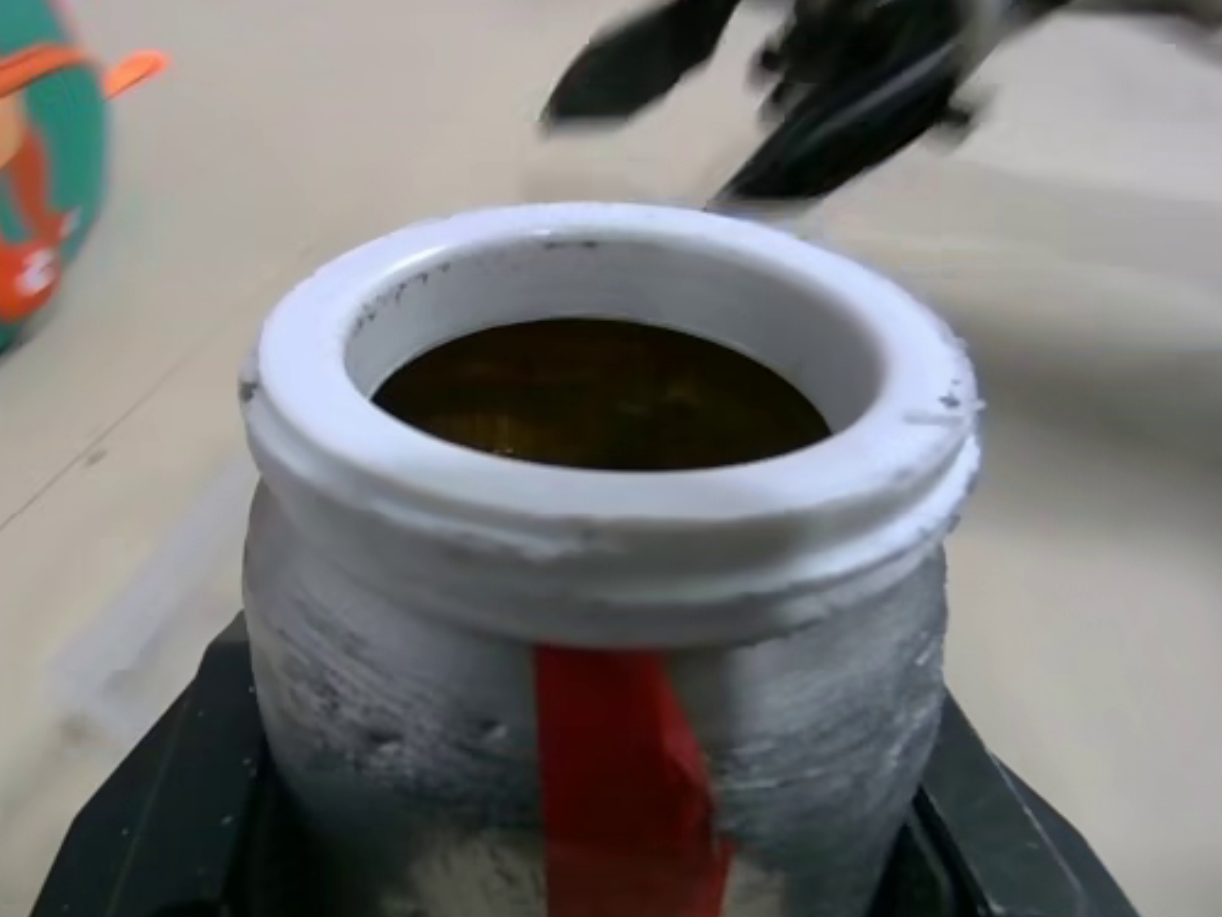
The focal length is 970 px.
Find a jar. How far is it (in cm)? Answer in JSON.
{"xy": [463, 607], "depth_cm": 5.2}
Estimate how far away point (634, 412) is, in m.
0.072
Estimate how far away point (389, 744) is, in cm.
5.6
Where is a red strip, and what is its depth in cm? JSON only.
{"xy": [636, 857], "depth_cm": 5.5}
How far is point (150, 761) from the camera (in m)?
0.066
